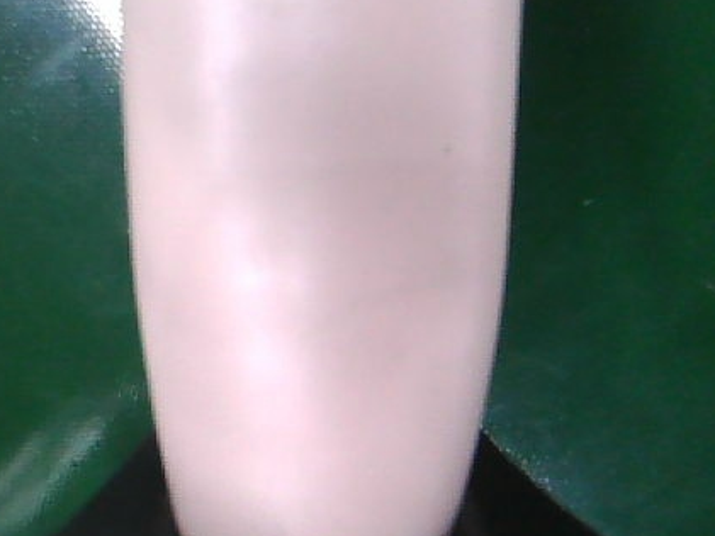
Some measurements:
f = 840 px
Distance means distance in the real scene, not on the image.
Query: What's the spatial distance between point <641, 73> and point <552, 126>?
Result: 16 mm
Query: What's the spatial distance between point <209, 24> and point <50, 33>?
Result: 83 mm
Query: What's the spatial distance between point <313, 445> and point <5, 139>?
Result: 99 mm
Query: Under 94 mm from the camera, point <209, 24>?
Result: yes
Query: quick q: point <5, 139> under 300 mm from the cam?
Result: yes
